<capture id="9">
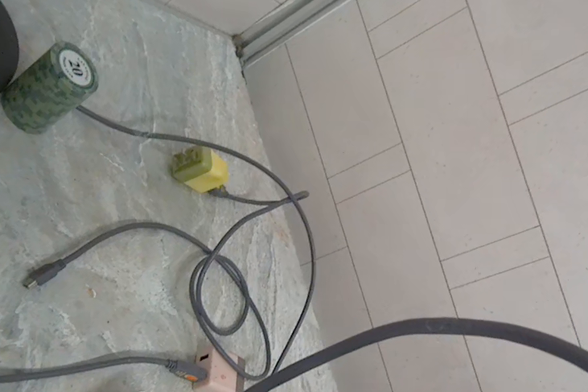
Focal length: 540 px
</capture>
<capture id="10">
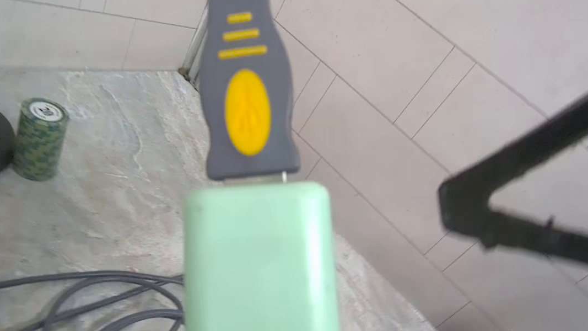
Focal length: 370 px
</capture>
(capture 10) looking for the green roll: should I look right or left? Left
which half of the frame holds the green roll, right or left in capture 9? Left
